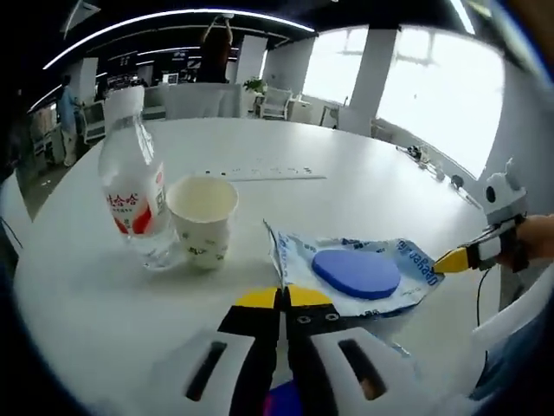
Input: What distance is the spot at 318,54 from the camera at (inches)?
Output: Roughly 119.2 in.
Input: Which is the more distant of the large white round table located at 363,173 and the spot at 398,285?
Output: The large white round table located at 363,173.
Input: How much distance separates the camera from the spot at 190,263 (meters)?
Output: Roughly 0.180 m.
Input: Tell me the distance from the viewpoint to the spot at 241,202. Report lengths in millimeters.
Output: Roughly 287 mm.
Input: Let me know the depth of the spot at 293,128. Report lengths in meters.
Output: Roughly 0.800 m.
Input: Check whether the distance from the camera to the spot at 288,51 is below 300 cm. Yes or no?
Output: No.
